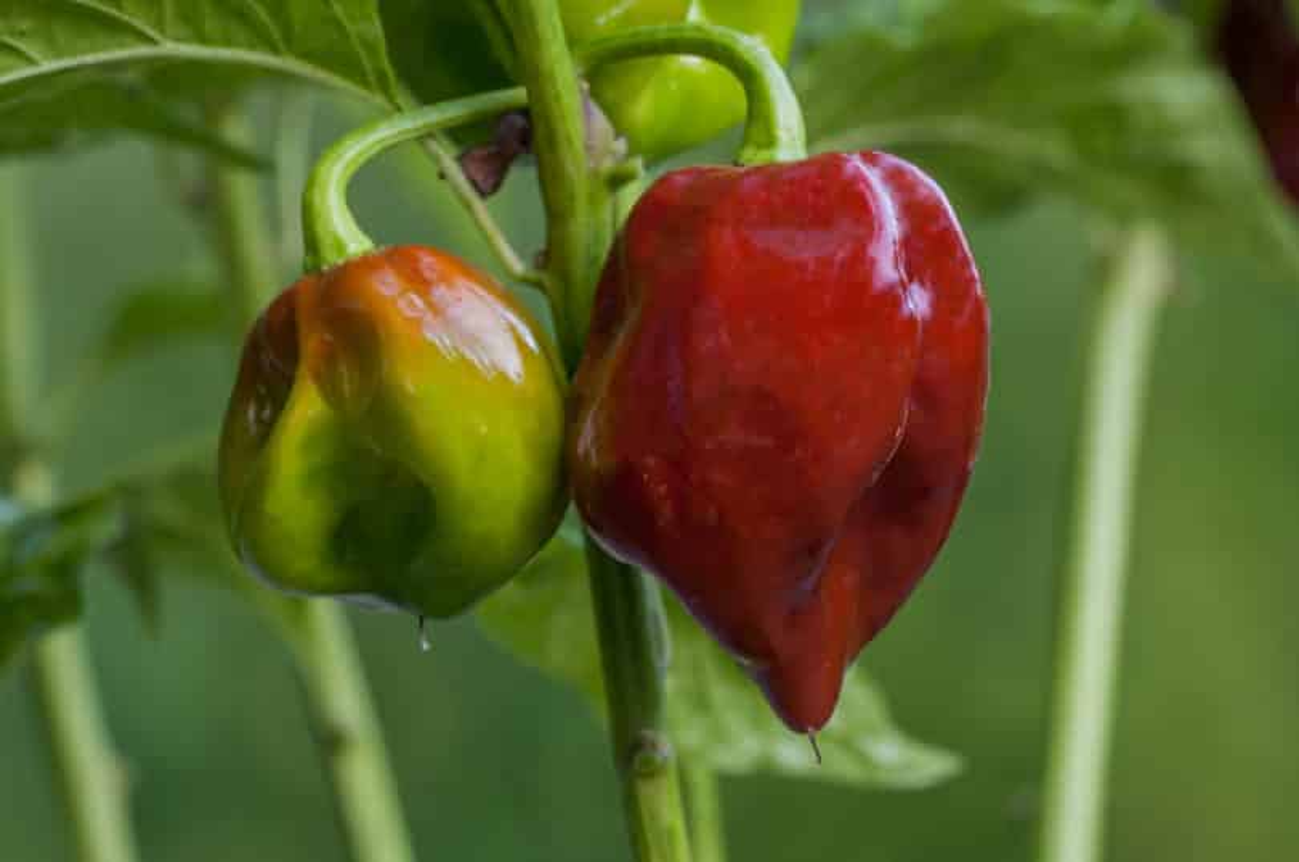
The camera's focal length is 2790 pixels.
Q1. Is the pepper stem at pixel (740, 61) less than 39 cm away from where the picture was taken?
A1. yes

Q2. please estimate depth for the thick plant stem at pixel (639, 705)
Round it. Use a full sentence.
A2. The thick plant stem at pixel (639, 705) appears at a camera distance of 26 cm.

Q3. I need the actual distance from the pepper stem at pixel (740, 61) to the ripening pepper at pixel (781, 402), not the on-screen one. Round it. Use a full sentence.
A3. As the crow flies, the pepper stem at pixel (740, 61) to the ripening pepper at pixel (781, 402) is 3 cm.

